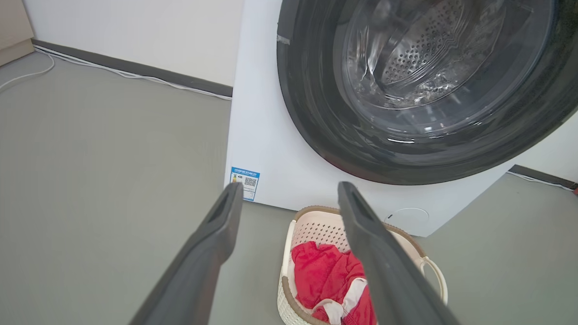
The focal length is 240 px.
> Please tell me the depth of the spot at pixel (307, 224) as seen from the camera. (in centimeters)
I'd say 54.5 cm.
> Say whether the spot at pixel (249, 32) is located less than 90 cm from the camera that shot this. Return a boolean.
True
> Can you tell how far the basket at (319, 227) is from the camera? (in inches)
Roughly 21.8 in from the viewpoint.
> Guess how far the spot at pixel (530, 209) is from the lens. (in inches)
37.2 in.
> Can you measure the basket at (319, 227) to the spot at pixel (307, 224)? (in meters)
Somewhere around 0.031 m.
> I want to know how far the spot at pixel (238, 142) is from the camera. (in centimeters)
Roughly 52.9 cm.
